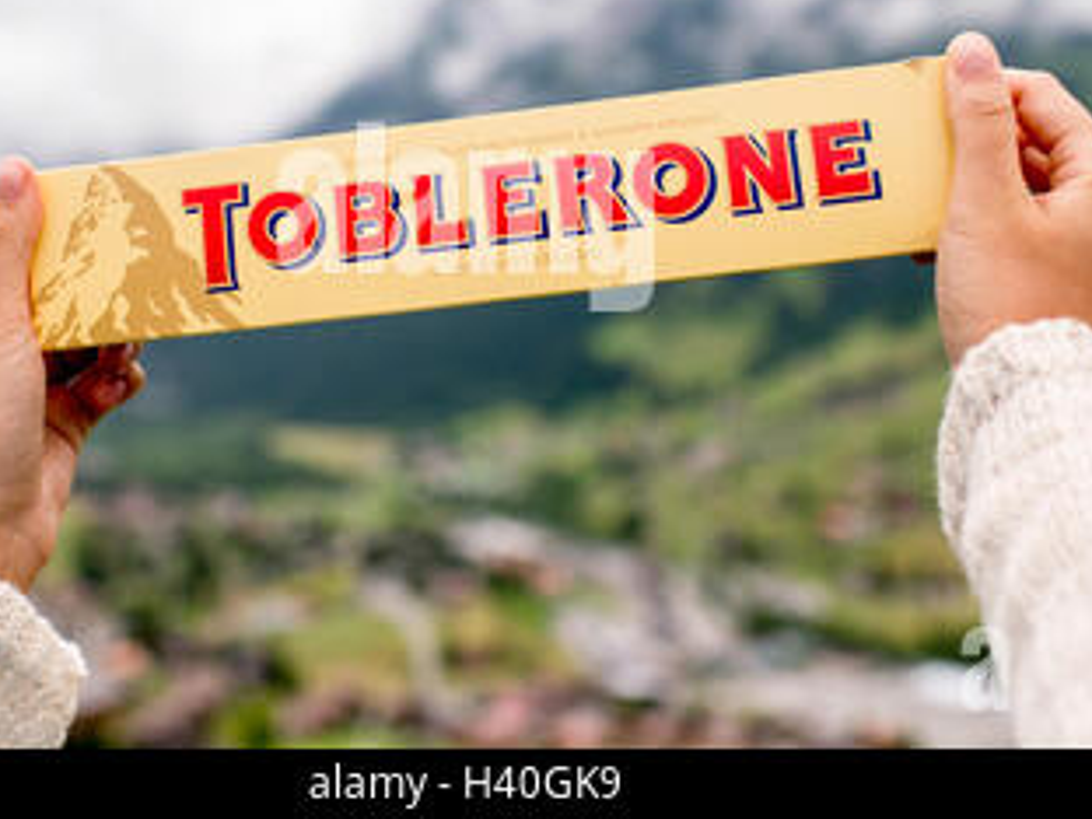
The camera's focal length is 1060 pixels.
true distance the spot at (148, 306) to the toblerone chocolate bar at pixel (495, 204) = 12 centimetres
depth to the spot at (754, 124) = 34 centimetres
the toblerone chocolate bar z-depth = 34 centimetres
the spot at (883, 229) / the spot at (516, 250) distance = 11 centimetres
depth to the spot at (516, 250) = 34 centimetres
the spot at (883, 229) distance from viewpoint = 33 centimetres
